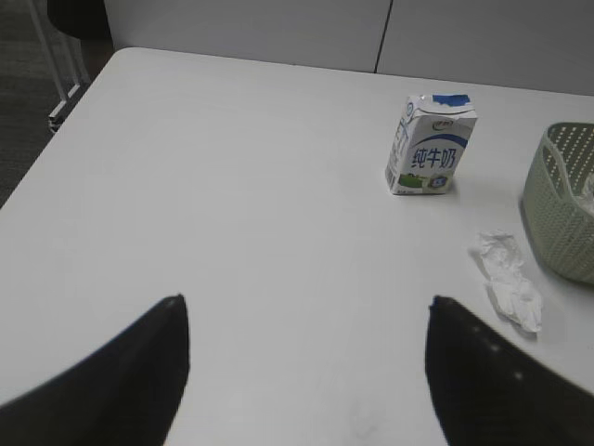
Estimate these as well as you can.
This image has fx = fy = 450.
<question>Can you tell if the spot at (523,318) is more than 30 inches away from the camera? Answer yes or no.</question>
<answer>No.</answer>
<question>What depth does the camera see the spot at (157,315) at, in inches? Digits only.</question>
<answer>4.1</answer>
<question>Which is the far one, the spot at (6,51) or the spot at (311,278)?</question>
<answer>spot at (6,51)</answer>
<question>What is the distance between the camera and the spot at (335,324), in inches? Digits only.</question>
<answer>15.7</answer>
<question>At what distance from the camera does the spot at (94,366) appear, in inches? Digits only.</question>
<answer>3.3</answer>
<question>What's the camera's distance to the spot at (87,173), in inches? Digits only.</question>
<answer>19.8</answer>
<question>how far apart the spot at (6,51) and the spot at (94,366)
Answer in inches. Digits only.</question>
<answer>89.9</answer>
